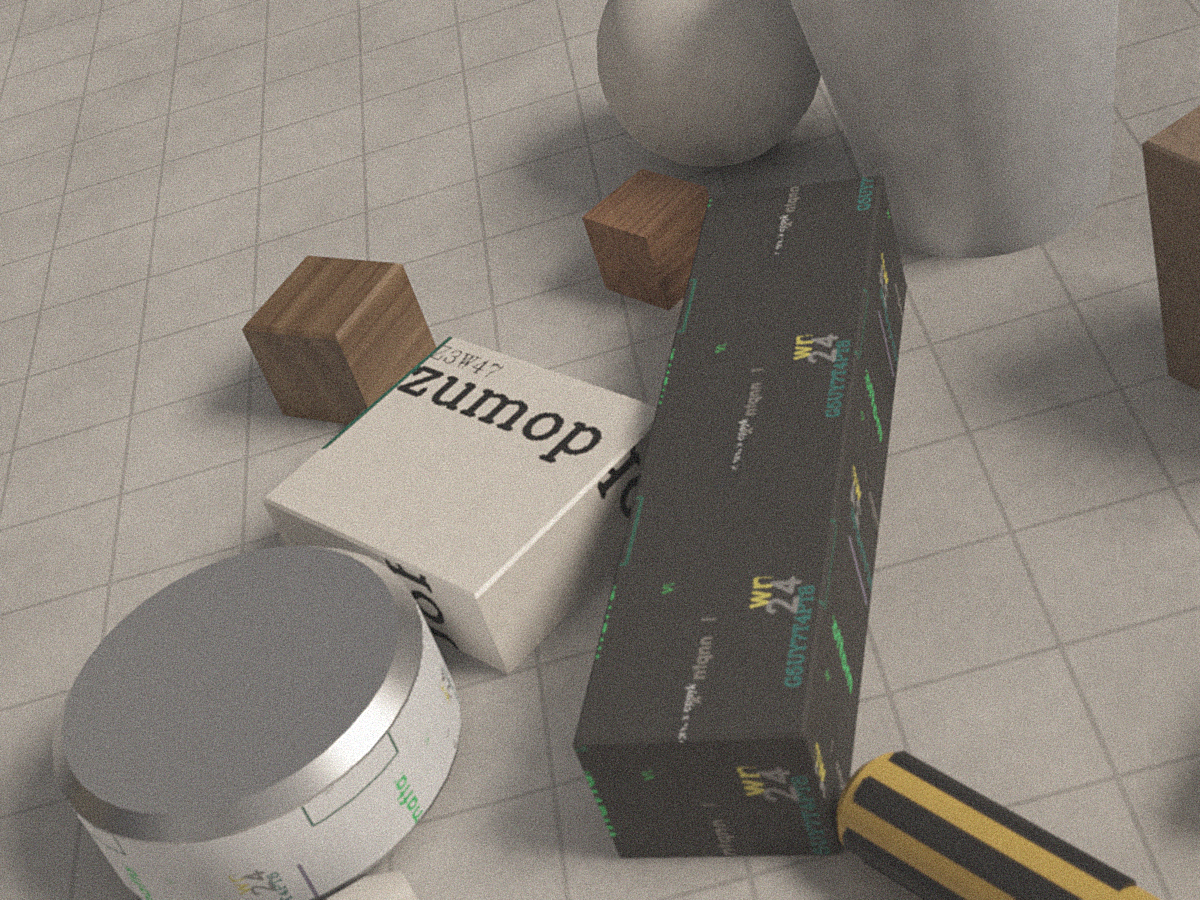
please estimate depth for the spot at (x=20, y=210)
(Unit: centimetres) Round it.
69

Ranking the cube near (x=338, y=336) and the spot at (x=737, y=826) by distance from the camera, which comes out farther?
cube near (x=338, y=336)

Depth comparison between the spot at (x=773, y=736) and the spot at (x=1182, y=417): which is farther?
spot at (x=1182, y=417)

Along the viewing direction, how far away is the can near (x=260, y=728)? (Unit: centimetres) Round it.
41

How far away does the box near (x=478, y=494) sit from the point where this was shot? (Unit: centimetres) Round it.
46

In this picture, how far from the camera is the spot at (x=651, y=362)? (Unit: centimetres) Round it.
53

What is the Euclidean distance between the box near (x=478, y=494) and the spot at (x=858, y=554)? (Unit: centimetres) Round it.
9

